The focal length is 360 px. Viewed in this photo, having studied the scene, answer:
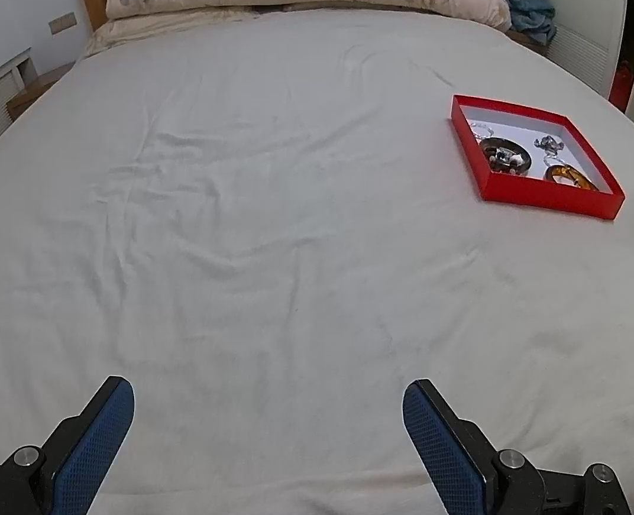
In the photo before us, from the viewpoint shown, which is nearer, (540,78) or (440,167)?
(440,167)

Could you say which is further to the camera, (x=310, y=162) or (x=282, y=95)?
(x=282, y=95)

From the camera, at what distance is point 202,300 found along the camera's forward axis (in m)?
0.273

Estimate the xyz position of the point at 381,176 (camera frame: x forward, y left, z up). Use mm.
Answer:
(375, -69, 85)

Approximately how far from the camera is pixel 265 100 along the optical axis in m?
0.527

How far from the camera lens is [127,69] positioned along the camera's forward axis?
0.807 m

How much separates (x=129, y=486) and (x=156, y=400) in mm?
64

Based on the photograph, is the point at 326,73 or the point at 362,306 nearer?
the point at 362,306

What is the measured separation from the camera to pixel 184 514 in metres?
0.162

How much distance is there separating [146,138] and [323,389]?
0.443m

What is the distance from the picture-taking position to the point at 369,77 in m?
0.590

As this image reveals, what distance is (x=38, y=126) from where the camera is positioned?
62.2 centimetres

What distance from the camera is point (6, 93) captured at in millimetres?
1135

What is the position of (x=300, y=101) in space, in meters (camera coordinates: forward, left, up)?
(0.517, 0.019, 0.236)

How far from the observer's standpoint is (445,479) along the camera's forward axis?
0.256 ft

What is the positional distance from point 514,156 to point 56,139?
74.7cm

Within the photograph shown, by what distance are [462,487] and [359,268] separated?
0.227 metres

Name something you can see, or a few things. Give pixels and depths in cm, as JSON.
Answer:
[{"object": "box", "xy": [535, 155], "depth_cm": 40.9}]
